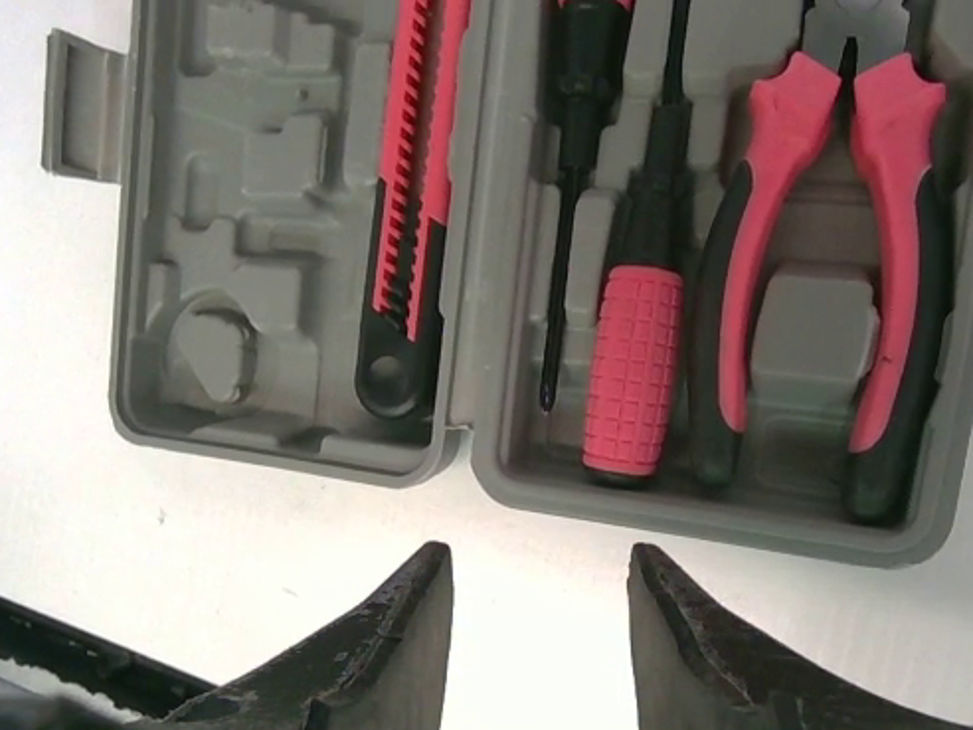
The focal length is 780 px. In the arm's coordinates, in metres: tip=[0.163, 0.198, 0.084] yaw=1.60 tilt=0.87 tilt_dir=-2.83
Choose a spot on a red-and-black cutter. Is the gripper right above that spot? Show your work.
Red-and-black cutter: at (869, 30)
Where the gripper would land: (604, 520)
Error right in the picture ≈ 0.061 m
Error up in the picture ≈ 0.116 m
Picture right, in the arm's axes = (cos(yaw), sin(yaw)) = (cos(1.60), sin(1.60)) = (-0.029, 1.000)
Picture up, in the arm's axes = (-sin(yaw), cos(yaw)) = (-1.000, -0.029)
Move = error right × picture right + error up × picture up = 0.061 × (-0.029, 1.000) + 0.116 × (-1.000, -0.029) = (-0.118, 0.058) m
Goal = tip + move = (0.163, 0.198) + (-0.118, 0.058) = (0.045, 0.256) m
Distance to move = √((-0.118)² + 0.058²) = 0.131 m
Lined up (within 0.02 m)? 0.131 ≥ 0.02, so no
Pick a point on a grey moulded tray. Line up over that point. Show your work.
Grey moulded tray: at (236, 119)
Where the gripper would land: (604, 520)
Error right in the picture ≈ -0.125 m
Error up in the picture ≈ 0.122 m
Picture right, in the arm's axes = (cos(yaw), sin(yaw)) = (cos(1.60), sin(1.60)) = (-0.029, 1.000)
Picture up, in the arm's axes = (-sin(yaw), cos(yaw)) = (-1.000, -0.029)
Move = error right × picture right + error up × picture up = -0.125 × (-0.029, 1.000) + 0.122 × (-1.000, -0.029) = (-0.118, -0.129) m
Goal = tip + move = (0.163, 0.198) + (-0.118, -0.129) = (0.045, 0.069) m
Distance to move = √((-0.118)² + (-0.129)²) = 0.175 m
Lined up already (within 0.02 m)? 0.175 ≥ 0.02, so no
